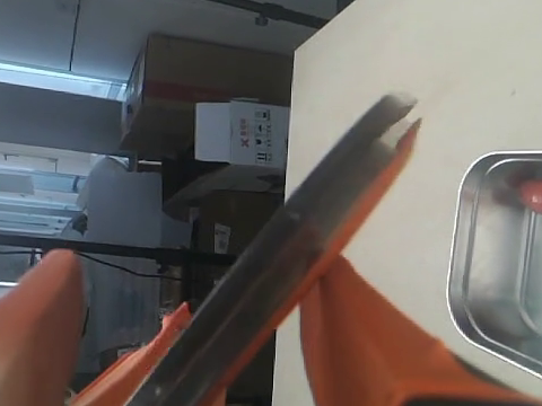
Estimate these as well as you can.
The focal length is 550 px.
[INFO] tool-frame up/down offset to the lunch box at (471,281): 7.6 in down
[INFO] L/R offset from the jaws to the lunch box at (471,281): 8.9 in right
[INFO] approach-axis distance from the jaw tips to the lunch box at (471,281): 11.2 in
